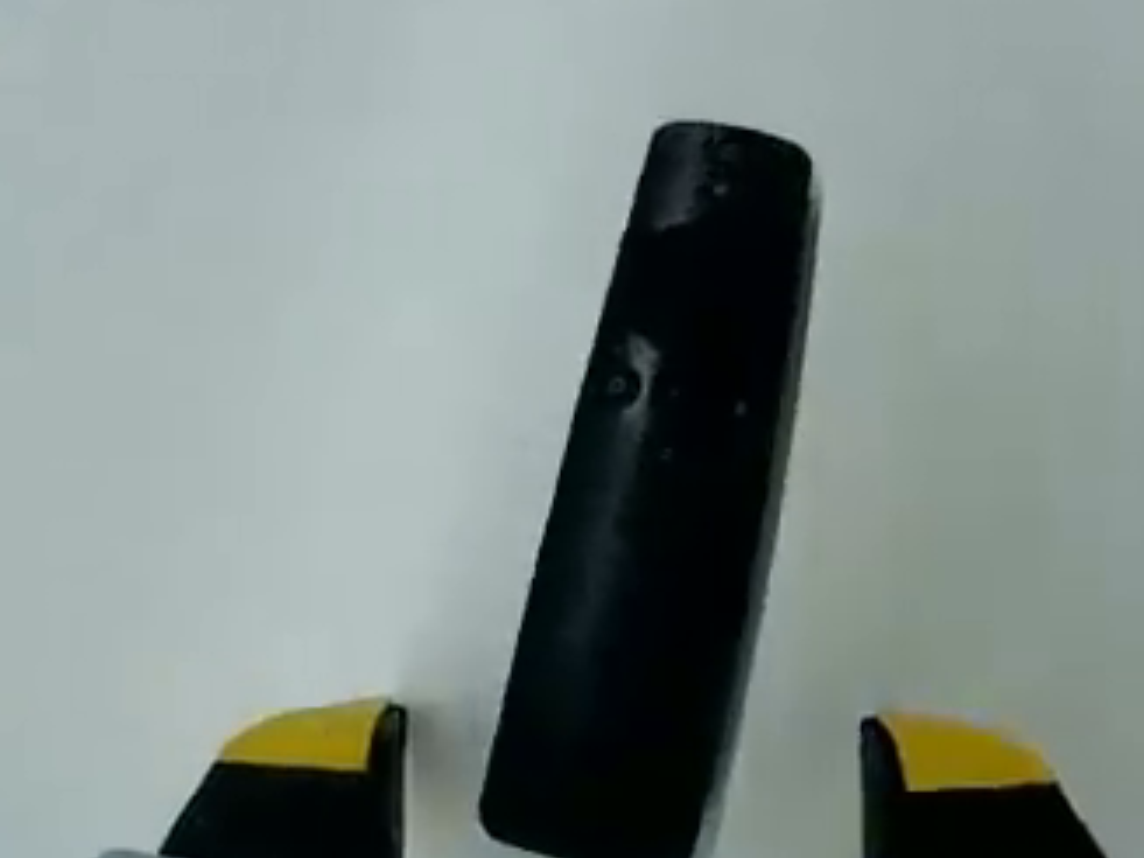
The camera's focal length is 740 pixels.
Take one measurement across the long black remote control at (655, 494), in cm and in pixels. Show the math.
Physical span: about 4.0 cm
Opposite edges: (561, 472), (768, 522)
Apparent span = sqrt((768 - 561)^2 + (522 - 472)^2) = 213 px
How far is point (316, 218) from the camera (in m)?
0.17
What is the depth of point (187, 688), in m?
0.12
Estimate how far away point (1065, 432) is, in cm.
15.2
